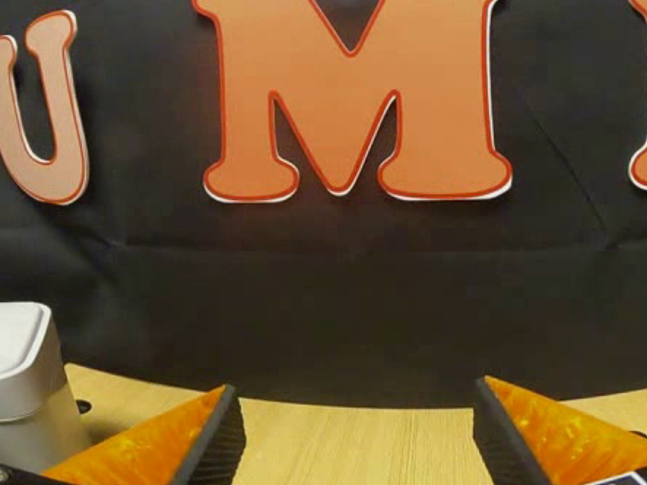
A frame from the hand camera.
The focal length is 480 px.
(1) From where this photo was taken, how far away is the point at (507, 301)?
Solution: The camera is 0.534 m from the point at (507, 301).
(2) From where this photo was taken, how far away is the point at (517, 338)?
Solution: The camera is 0.554 m from the point at (517, 338).
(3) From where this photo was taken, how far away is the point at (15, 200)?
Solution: The camera is 0.619 m from the point at (15, 200).
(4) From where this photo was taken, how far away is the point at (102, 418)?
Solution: The camera is 0.621 m from the point at (102, 418).
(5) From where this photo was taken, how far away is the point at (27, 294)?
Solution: The camera is 0.658 m from the point at (27, 294).
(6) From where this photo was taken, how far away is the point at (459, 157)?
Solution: The camera is 0.472 m from the point at (459, 157).
